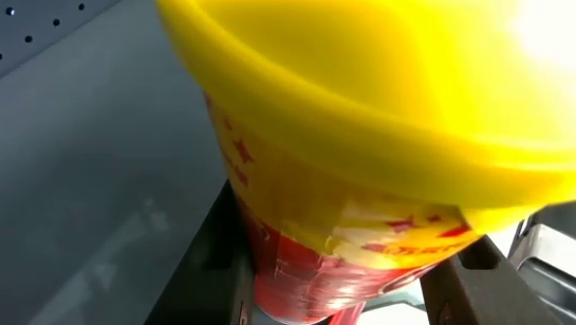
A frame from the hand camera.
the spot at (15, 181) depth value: 23.9 centimetres.
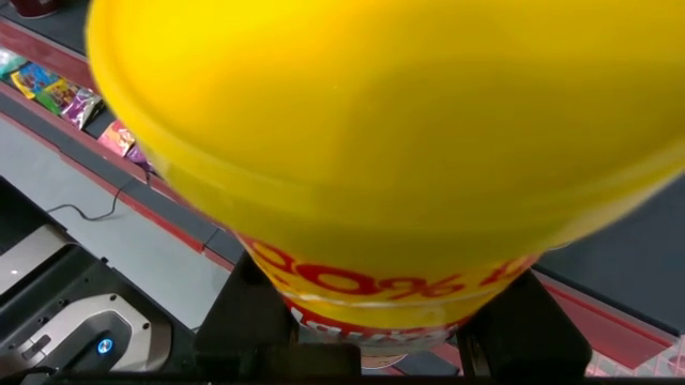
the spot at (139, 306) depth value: 42.7 centimetres.
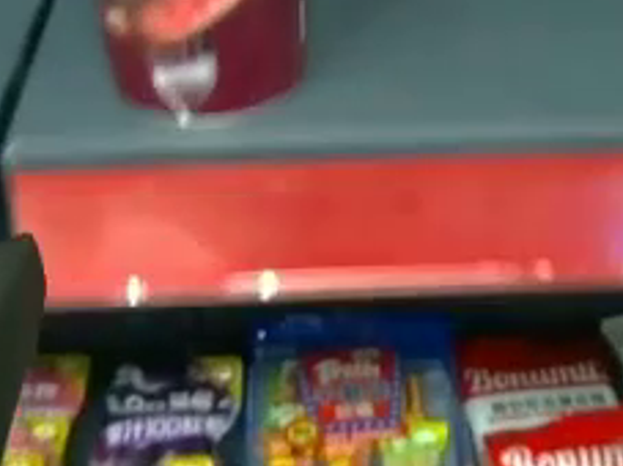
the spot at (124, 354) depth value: 72.6 centimetres.
